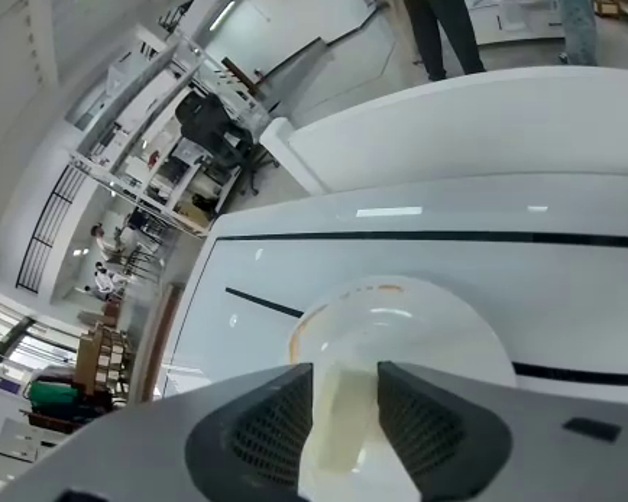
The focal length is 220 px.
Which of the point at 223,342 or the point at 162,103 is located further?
the point at 162,103

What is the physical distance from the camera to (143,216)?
12.831 feet

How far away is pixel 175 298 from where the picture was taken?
2.505 meters

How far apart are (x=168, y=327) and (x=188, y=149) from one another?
2.185 m

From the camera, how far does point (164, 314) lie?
2.383m

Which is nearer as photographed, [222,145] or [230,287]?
[230,287]

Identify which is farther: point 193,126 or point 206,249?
point 193,126

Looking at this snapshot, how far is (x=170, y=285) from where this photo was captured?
2575 mm

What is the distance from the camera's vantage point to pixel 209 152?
7.048 feet

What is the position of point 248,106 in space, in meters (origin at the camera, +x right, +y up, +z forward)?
(-1.011, 2.128, 2.903)

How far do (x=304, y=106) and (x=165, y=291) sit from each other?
10.633 ft

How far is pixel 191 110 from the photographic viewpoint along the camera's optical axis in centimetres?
179.8

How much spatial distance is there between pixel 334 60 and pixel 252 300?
5.090m

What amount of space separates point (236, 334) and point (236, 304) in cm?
3.5

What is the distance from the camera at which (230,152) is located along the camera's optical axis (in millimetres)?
2220

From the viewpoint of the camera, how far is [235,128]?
7.286ft

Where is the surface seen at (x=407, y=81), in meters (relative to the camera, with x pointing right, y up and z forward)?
(0.890, 1.737, 1.782)
